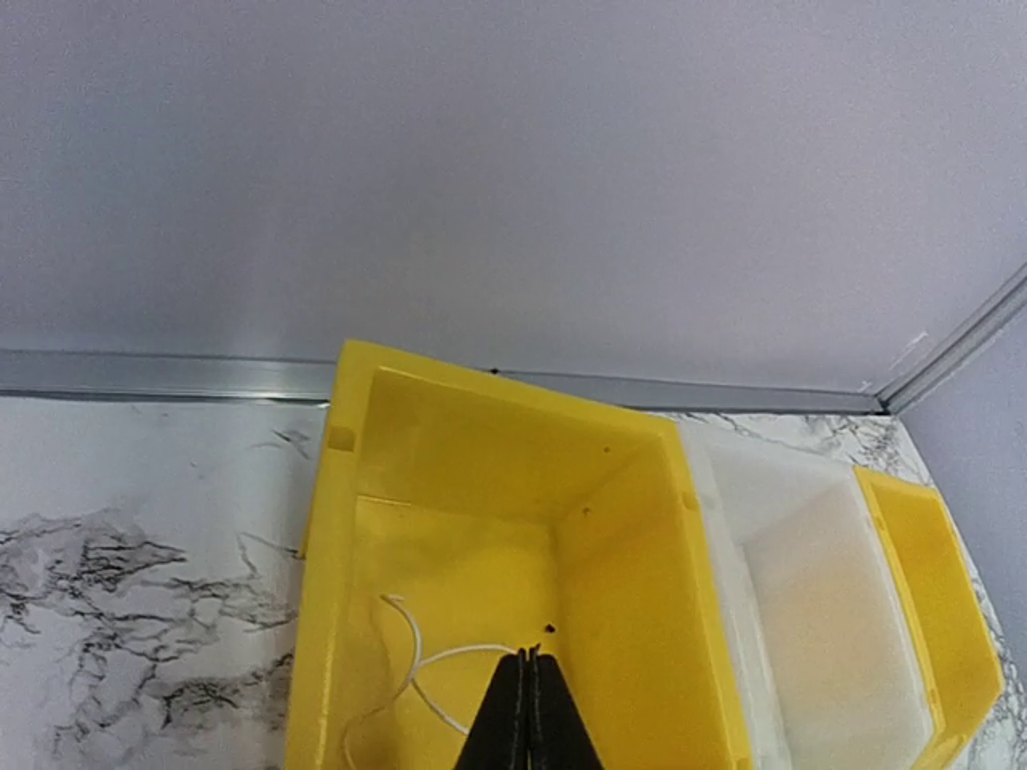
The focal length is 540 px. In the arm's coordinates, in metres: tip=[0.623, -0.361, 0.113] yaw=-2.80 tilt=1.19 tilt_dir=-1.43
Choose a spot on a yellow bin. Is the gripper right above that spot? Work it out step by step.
Yellow bin: at (511, 506)
Going straight down, the gripper lands at: (403, 721)
Offset right in the image ≈ 0.032 m
Offset up in the image ≈ 0.086 m
Image right, in the arm's axes = (cos(yaw), sin(yaw)) = (cos(-2.80), sin(-2.80)) = (-0.942, -0.335)
Image up, in the arm's axes = (-sin(yaw), cos(yaw)) = (0.335, -0.942)
Move = offset right × image right + offset up × image up = 0.032 × (-0.942, -0.335) + 0.086 × (0.335, -0.942) = (-0.001, -0.092) m
Goal = tip + move = (0.623, -0.361) + (-0.001, -0.092) = (0.622, -0.453) m
Length of the move = √((-0.001)² + (-0.092)²) = 0.092 m
Lined up (within 0.02 m)? 0.092 ≥ 0.02, so no
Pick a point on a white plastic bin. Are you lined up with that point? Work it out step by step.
White plastic bin: at (832, 690)
Going straight down, the gripper lands at: (403, 721)
Offset right in the image ≈ 0.190 m
Offset up in the image ≈ 0.006 m
Image right, in the arm's axes = (cos(yaw), sin(yaw)) = (cos(-2.80), sin(-2.80)) = (-0.942, -0.335)
Image up, in the arm's axes = (-sin(yaw), cos(yaw)) = (0.335, -0.942)
Move = offset right × image right + offset up × image up = 0.190 × (-0.942, -0.335) + 0.006 × (0.335, -0.942) = (-0.177, -0.069) m
Goal = tip + move = (0.623, -0.361) + (-0.177, -0.069) = (0.446, -0.430) m
Length of the move = √((-0.177)² + (-0.069)²) = 0.190 m
Lined up (within 0.02 m)? 0.190 ≥ 0.02, so no
